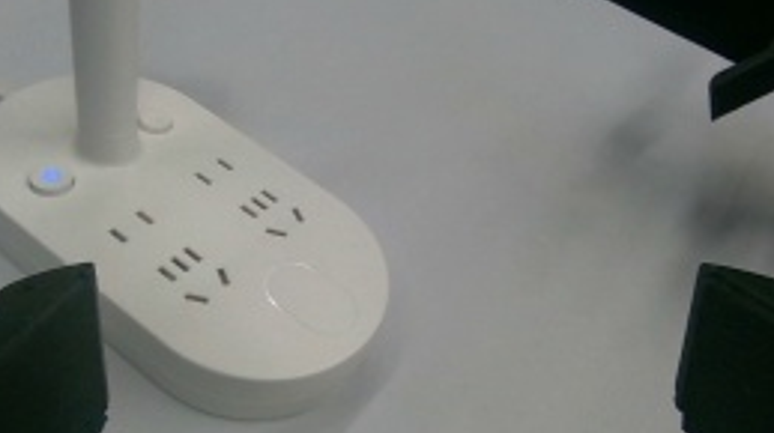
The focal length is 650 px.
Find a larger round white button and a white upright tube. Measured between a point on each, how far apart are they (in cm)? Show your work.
Larger round white button: pixel (303, 297), depth ≈ 23.3 cm
White upright tube: pixel (103, 16), depth ≈ 20.6 cm
Gap in the image plane ≈ 11.1 cm
Depth gap = 23.3 - 20.6 = 2.7 cm
Total distance = √(gap in the image plane² + depth gap²) = √(11.1² + 2.7²) = 11.4 cm
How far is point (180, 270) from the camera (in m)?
0.23
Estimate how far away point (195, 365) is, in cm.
20.8
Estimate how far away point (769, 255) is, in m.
0.37
